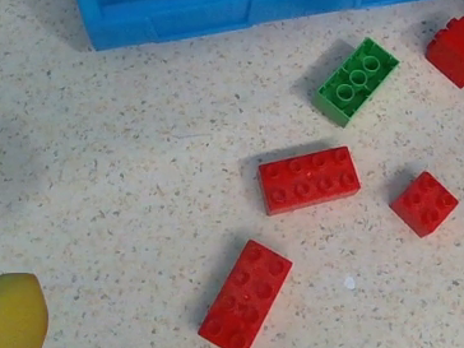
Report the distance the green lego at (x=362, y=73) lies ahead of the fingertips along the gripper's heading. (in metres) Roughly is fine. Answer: roughly 0.27 metres
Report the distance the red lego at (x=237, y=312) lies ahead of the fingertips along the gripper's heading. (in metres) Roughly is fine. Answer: roughly 0.14 metres
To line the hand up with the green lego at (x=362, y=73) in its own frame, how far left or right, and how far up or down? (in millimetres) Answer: right: 53 millimetres, then down: 61 millimetres
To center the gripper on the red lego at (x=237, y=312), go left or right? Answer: left
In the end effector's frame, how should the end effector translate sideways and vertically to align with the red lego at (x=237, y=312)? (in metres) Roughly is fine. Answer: left: 0.03 metres, then down: 0.16 metres
